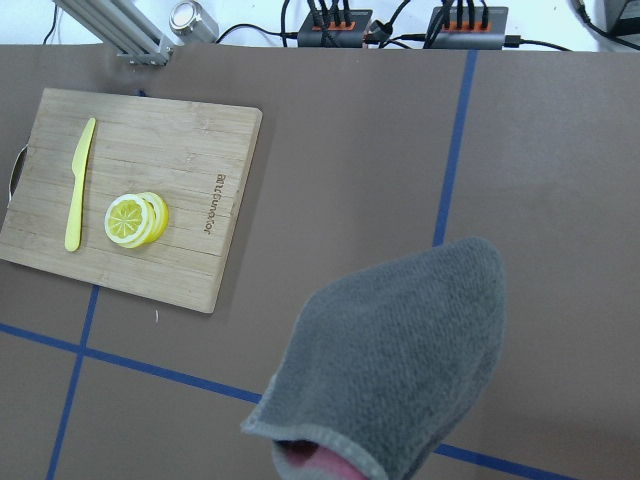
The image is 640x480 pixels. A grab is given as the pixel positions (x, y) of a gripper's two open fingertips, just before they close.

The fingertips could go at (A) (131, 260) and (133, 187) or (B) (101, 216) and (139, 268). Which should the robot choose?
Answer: A

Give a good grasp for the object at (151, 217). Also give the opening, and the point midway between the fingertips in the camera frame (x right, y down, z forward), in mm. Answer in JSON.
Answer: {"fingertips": [[128, 256], [152, 185]], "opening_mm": 89, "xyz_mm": [-213, -21, 546]}

